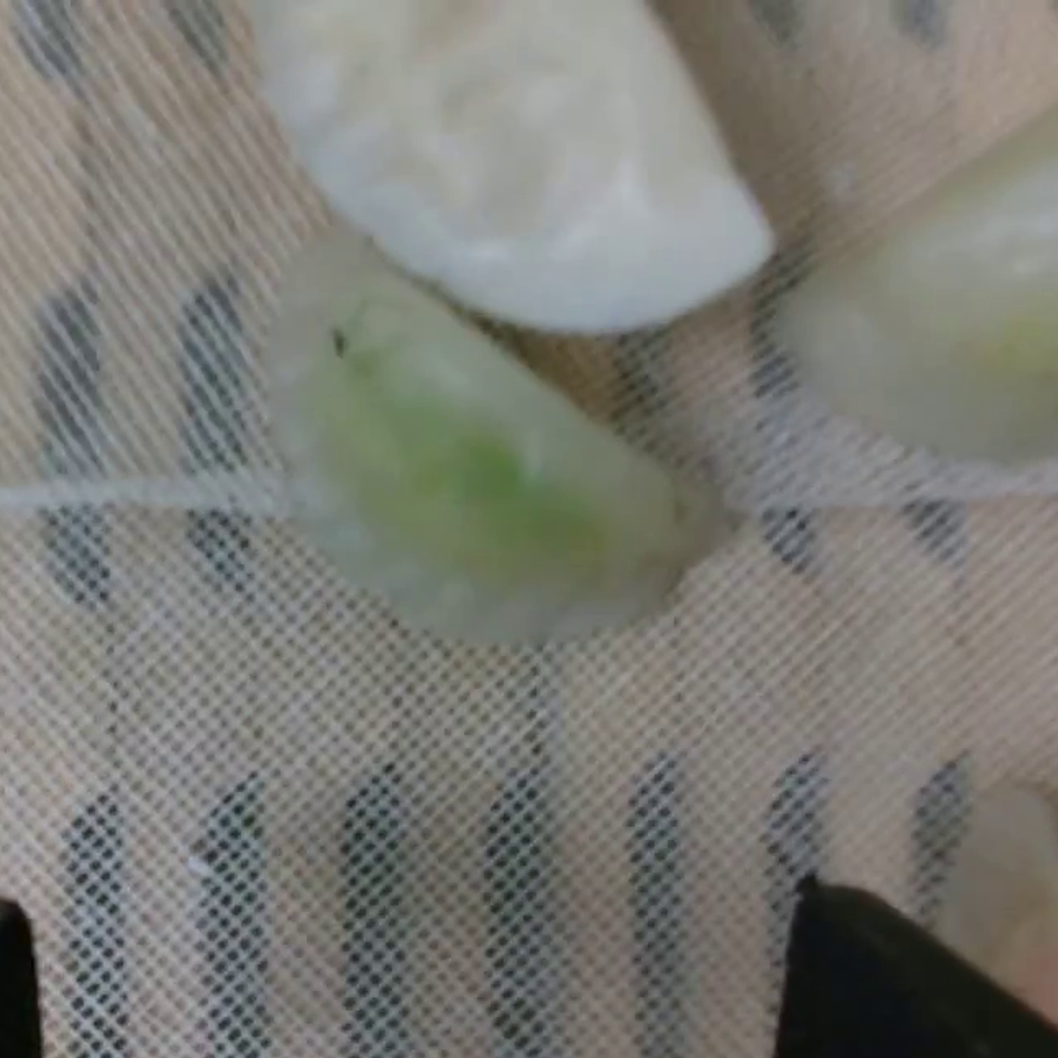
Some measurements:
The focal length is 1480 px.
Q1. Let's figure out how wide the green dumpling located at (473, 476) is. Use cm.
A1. 2.5 centimeters.

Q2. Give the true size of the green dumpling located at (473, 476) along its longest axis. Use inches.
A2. 1.6 inches.

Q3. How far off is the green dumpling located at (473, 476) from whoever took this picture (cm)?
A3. 12.3 centimeters.

